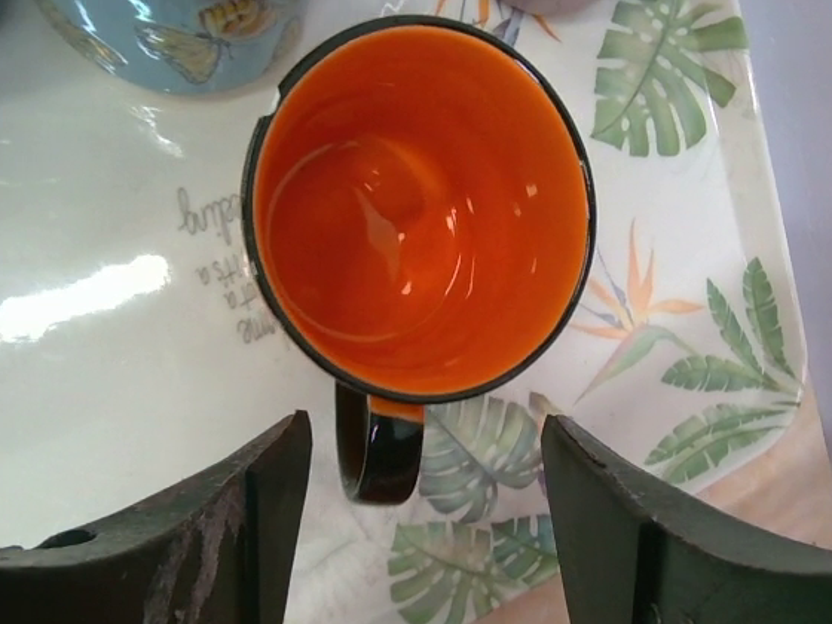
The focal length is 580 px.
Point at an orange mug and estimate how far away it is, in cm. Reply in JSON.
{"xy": [418, 189], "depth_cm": 19.9}
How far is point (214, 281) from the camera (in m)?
0.201
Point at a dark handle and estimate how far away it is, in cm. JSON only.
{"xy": [378, 430], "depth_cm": 14.5}
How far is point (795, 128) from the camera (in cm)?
27.8
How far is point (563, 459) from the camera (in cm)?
12.5
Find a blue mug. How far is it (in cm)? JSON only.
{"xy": [183, 40], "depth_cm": 14.8}
